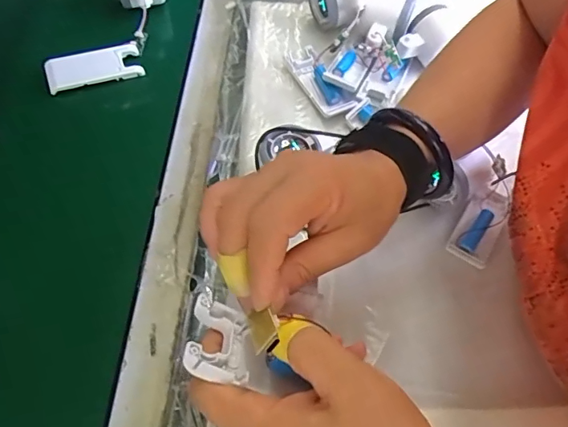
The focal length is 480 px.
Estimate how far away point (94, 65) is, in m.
0.545
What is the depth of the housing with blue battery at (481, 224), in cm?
47.9
